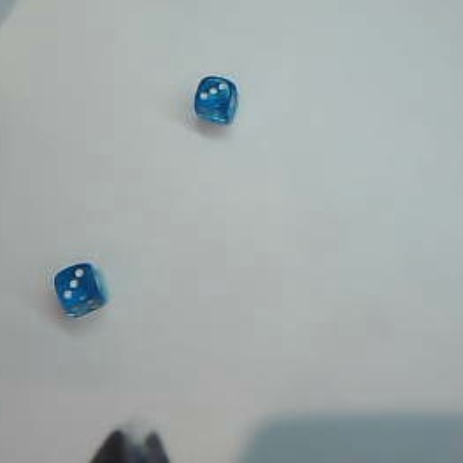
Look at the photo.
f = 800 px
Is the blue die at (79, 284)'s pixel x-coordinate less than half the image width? yes
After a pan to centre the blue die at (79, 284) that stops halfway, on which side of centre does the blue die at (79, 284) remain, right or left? left
